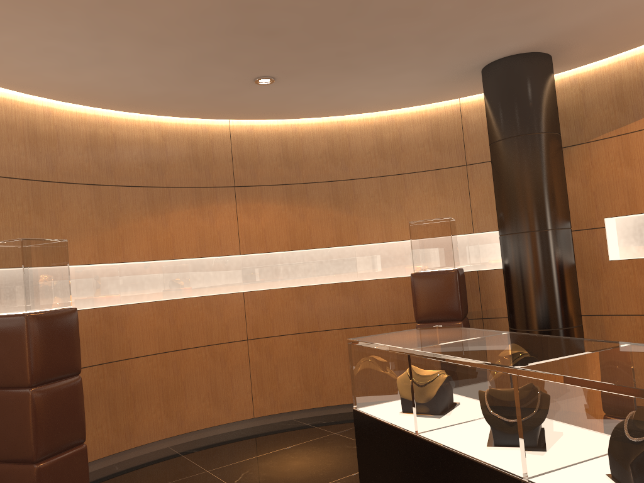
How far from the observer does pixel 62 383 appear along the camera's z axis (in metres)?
3.88

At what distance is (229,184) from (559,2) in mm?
3586

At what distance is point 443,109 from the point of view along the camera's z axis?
616cm

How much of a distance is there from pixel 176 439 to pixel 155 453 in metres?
0.26

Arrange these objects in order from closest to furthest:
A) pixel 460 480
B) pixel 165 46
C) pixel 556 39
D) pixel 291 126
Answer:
pixel 460 480 < pixel 165 46 < pixel 556 39 < pixel 291 126

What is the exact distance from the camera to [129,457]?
207 inches

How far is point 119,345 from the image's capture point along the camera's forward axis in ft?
17.2

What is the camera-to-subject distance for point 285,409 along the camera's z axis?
6066 millimetres

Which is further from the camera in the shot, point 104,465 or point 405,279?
point 405,279

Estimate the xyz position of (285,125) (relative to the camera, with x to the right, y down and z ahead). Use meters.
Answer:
(-0.41, -1.31, 6.29)

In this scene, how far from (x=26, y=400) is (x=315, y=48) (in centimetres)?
321

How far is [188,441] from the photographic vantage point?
5.65 metres

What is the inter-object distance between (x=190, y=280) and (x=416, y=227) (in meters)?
2.36

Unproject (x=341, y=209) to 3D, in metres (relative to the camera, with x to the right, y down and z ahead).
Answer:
(0.22, -0.37, 6.31)

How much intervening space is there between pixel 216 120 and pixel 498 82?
293 cm

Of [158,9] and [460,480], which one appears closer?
[460,480]

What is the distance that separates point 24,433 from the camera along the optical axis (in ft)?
11.9

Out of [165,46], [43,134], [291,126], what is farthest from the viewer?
[291,126]

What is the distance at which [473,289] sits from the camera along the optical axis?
6.02 metres

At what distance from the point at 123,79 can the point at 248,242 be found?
218 centimetres

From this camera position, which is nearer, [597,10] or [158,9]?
[158,9]

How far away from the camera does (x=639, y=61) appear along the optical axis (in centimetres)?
501

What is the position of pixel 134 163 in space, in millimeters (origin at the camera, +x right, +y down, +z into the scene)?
(-1863, -777, 5534)
